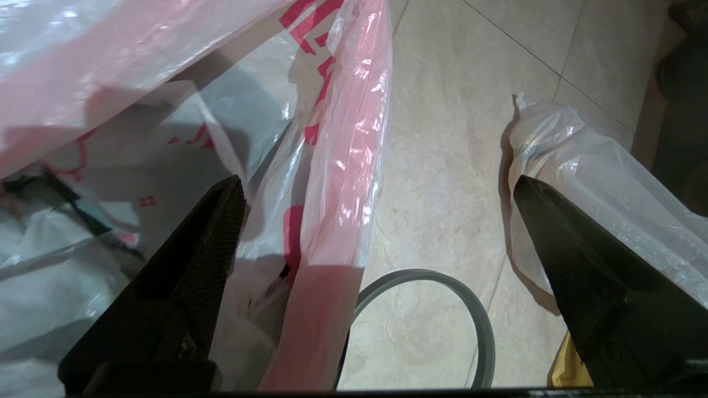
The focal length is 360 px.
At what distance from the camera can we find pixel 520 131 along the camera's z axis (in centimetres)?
57.4

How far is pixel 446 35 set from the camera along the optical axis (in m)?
0.58

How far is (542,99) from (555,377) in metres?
0.47

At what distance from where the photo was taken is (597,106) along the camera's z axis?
2.302 ft

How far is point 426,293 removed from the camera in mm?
507

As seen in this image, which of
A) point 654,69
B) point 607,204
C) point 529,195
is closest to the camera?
point 529,195

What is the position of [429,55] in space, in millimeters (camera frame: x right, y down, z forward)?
(118, -228, 561)

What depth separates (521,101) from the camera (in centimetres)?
62.1

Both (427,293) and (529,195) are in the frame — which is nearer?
(529,195)

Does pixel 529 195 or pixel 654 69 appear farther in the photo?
pixel 654 69

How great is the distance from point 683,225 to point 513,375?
0.31 metres

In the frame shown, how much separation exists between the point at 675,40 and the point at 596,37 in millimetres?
277

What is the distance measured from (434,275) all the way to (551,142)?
0.27 meters

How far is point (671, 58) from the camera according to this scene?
790 mm

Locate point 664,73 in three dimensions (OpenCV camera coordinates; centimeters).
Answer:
(68.5, -27.9, 77.8)

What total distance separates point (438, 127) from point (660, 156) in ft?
1.79

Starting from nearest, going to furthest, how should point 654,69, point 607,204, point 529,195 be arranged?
point 529,195, point 607,204, point 654,69

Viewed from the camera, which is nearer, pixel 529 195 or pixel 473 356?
pixel 529 195

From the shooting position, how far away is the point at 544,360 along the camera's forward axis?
56.6 cm

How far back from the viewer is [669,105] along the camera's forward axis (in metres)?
0.77

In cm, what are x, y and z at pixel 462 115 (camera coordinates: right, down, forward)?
(17.5, -13.6, 57.7)

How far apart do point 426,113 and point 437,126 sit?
0.03 metres

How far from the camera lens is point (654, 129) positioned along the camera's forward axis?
75.9cm
